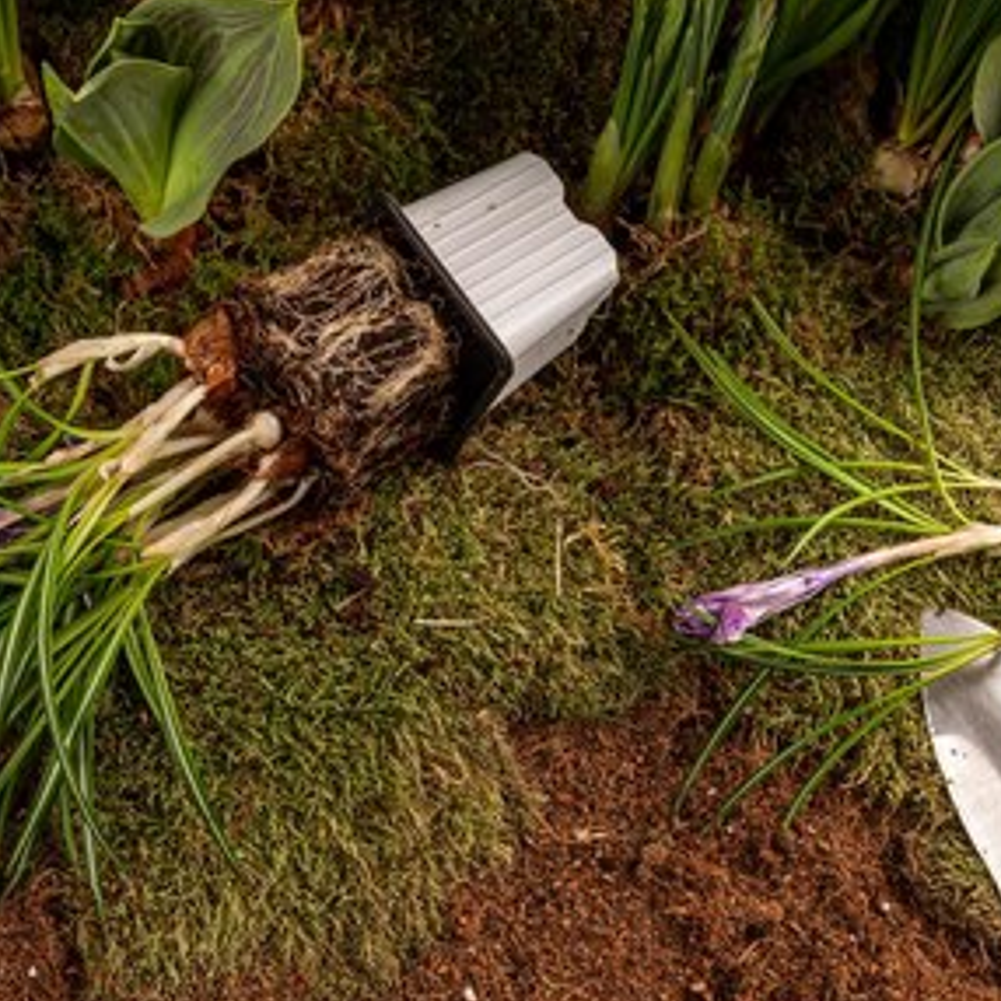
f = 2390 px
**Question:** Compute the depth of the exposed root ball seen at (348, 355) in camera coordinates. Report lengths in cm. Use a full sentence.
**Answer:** The distance between the lens and the exposed root ball seen at (348, 355) is 75.2 cm.

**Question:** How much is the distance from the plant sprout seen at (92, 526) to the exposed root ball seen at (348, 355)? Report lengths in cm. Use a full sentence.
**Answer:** Measured in 3D, the distance from the plant sprout seen at (92, 526) to the exposed root ball seen at (348, 355) is 9.7 cm.

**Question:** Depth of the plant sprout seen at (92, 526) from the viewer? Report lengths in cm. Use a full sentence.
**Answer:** The depth of the plant sprout seen at (92, 526) is 75.5 cm.

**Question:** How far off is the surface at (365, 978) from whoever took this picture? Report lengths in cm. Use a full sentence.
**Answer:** The camera is separated from the surface at (365, 978) by 81.9 cm.

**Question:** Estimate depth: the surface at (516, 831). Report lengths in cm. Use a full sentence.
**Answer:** Looking through the camera, the surface at (516, 831) is about 82.7 cm away.

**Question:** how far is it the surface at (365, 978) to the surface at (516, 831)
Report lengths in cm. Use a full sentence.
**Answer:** As the crow flies, the surface at (365, 978) to the surface at (516, 831) is 7.3 cm.

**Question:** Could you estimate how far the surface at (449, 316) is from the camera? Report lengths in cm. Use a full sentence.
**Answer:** The surface at (449, 316) appears at a camera distance of 76.6 cm.

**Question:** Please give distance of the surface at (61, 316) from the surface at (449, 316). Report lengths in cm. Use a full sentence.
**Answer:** As the crow flies, the surface at (61, 316) to the surface at (449, 316) is 13.5 cm.

